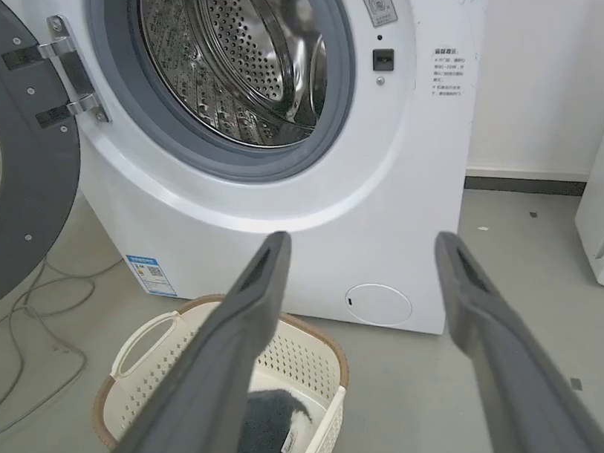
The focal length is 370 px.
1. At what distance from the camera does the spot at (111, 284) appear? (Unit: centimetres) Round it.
91 cm
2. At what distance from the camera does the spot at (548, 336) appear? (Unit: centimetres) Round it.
59 cm
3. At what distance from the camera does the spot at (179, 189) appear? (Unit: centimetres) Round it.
60 cm
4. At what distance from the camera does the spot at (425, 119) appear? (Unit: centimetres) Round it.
38 cm
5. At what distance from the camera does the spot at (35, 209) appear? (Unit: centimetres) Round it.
52 cm
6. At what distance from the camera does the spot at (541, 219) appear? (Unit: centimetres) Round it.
82 cm
